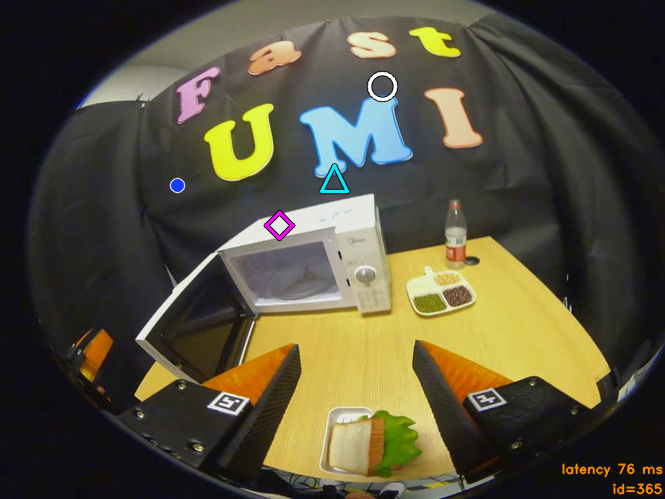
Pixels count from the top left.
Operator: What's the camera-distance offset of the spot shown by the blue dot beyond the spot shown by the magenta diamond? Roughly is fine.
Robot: 21 cm
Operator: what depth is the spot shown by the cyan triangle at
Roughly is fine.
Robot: 73 cm
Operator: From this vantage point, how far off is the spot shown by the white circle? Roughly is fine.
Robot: 57 cm
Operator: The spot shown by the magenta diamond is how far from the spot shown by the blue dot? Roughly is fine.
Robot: 66 cm
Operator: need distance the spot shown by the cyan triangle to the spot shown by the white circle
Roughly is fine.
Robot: 44 cm
